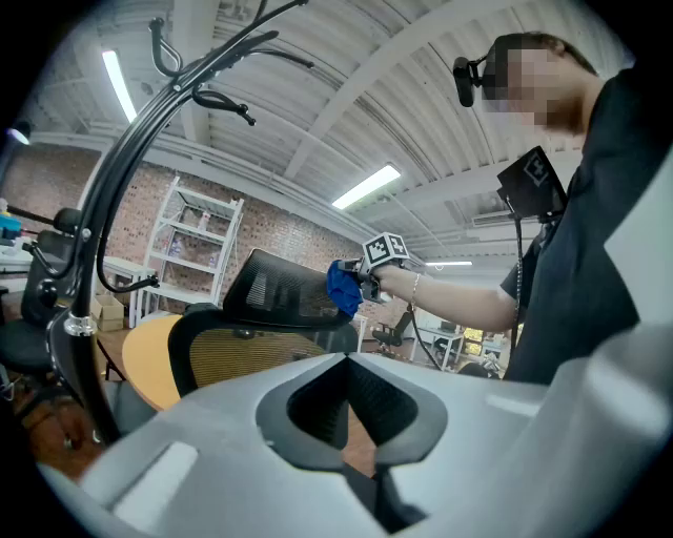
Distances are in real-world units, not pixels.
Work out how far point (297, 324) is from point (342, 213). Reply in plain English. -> The distance from point (297, 324) to point (342, 213) is 285.3 cm.
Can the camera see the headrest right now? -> Yes
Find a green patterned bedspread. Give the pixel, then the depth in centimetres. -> I can't spot any green patterned bedspread.
